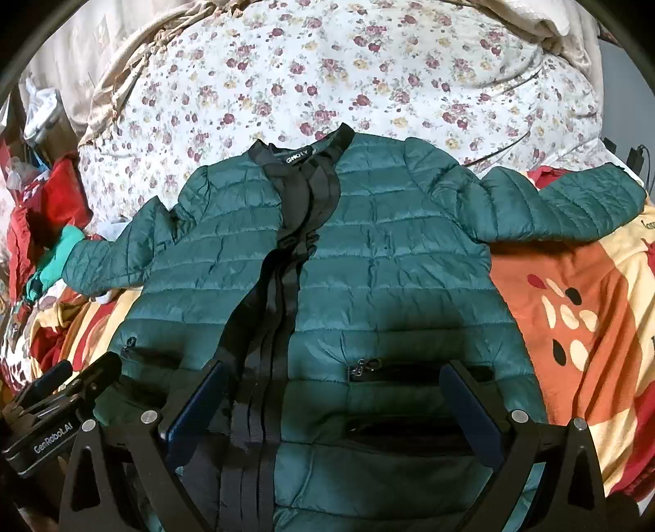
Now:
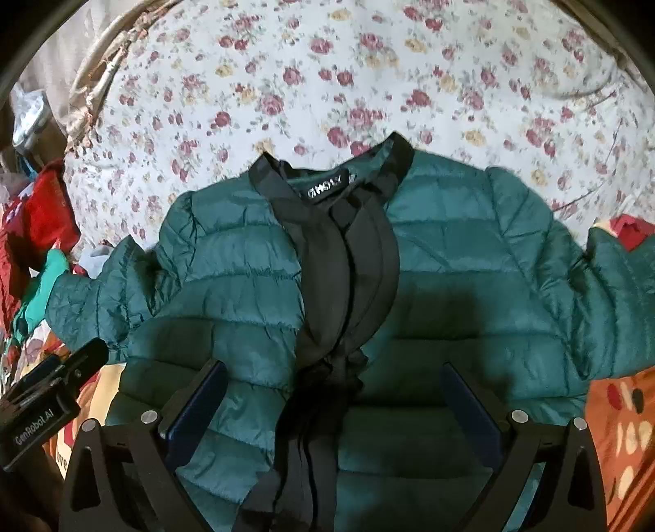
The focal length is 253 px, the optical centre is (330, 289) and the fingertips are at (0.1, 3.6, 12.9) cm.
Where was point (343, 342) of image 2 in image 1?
[304, 230]
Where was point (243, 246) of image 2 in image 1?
[244, 194]
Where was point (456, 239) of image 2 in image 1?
[377, 177]
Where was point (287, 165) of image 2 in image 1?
[274, 146]
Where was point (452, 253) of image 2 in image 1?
[374, 184]
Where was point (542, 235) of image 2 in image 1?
[439, 170]
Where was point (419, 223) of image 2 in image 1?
[354, 172]
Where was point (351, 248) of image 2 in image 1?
[312, 186]
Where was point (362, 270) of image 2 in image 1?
[317, 196]
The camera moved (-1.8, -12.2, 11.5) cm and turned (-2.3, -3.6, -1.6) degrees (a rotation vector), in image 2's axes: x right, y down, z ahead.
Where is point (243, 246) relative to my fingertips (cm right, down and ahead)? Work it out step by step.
In image 1: (244, 194)
Lens distortion: too large to triangulate
Depth by eye ≈ 23.7 cm
Right of the camera ≈ -8.6 cm
Down from the camera ≈ -4.2 cm
From the fingertips = (right, down, depth) − fingertips = (-8.6, -4.2, 23.7) − (0.1, 3.6, 12.9) = (-8.7, -7.8, 10.8) cm
If I closed now, would that point be between the fingertips? no
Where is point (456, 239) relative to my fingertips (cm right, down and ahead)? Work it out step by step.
In image 1: (377, 177)
Lens distortion: too large to triangulate
Depth by eye ≈ 19.2 cm
Right of the camera ≈ 10.7 cm
Down from the camera ≈ -4.2 cm
From the fingertips = (right, down, depth) − fingertips = (10.7, -4.2, 19.2) − (0.1, 3.6, 12.9) = (10.6, -7.8, 6.3) cm
If I closed now, would that point be between the fingertips? no
